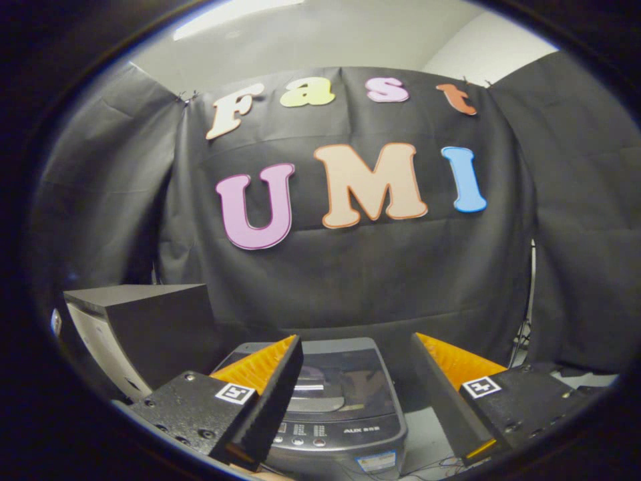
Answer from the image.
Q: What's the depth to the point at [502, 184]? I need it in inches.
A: The point at [502, 184] sits about 18.3in away.
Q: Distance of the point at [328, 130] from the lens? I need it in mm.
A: 520mm, roughly.
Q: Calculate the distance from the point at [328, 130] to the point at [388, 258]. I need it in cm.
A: They're about 41.4cm apart.
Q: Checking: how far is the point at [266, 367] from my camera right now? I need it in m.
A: It's about 0.100m away.
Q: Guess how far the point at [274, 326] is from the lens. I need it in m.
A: Somewhere near 0.524m.
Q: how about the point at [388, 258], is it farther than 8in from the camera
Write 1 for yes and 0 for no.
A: 1
